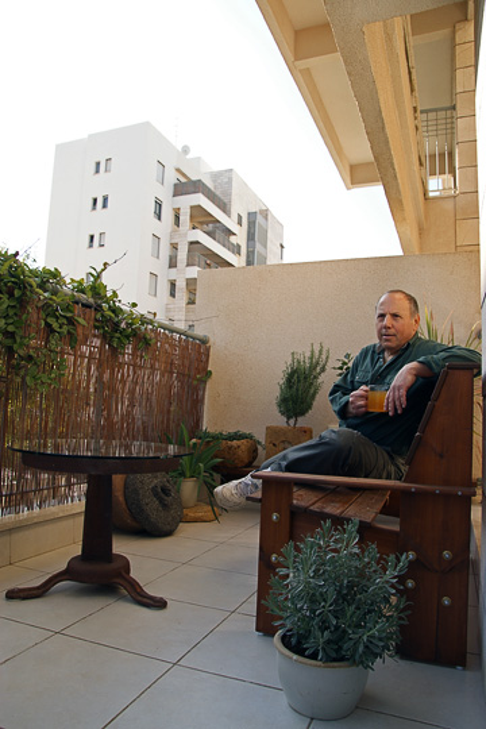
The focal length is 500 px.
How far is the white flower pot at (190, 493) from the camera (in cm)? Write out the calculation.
Edge pixels: (189, 478), (189, 508)
Physical size ~ 24.1 cm
Apparent size = 508 - 478 = 30 px
Depth = focal length * physical size / apparent size = 500 * 24.1 / 30 = 401.7 cm
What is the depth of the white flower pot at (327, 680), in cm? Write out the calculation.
Edge pixels: (273, 641), (366, 683)
Physical size ~ 26.7 cm
Apparent size = sqrt((366 - 273)**2 + (683 - 641)**2) = 102 px
Depth = focal length * physical size / apparent size = 500 * 26.7 / 102 = 130.9 cm
